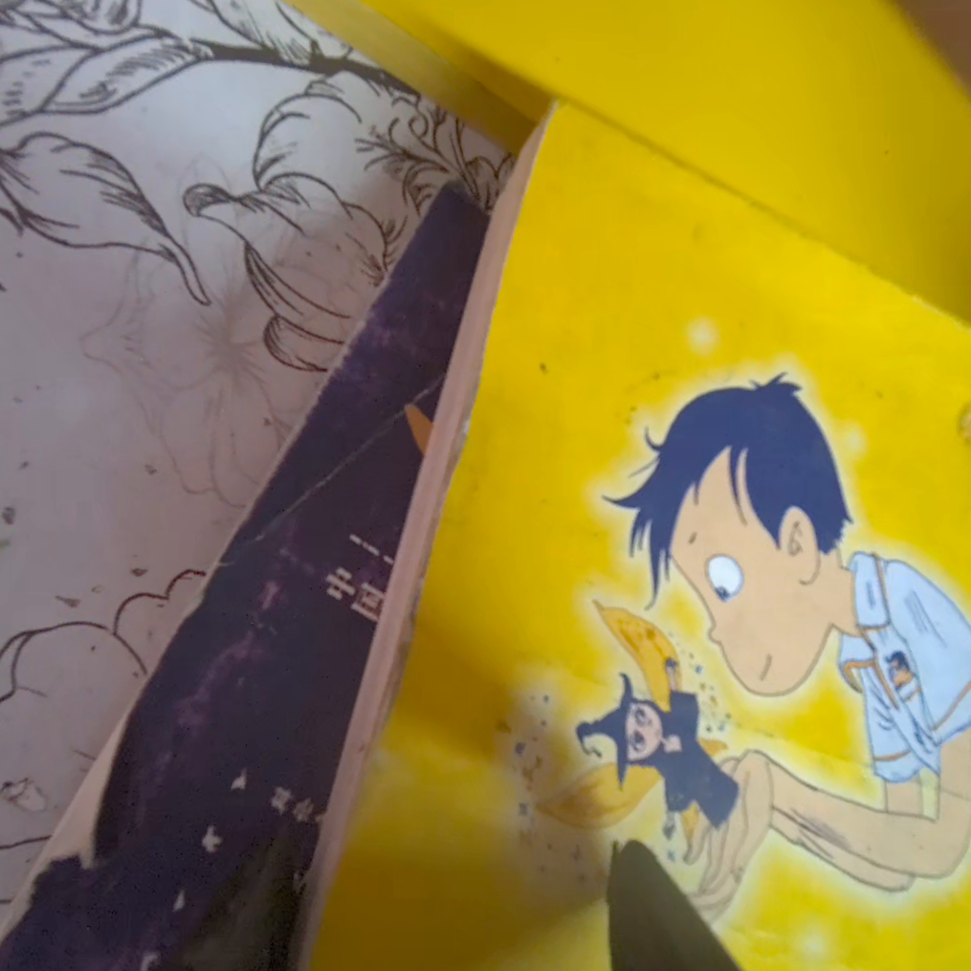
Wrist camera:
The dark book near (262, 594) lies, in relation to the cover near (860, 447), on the left side of it in the image.
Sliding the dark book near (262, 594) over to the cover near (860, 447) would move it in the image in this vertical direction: up.
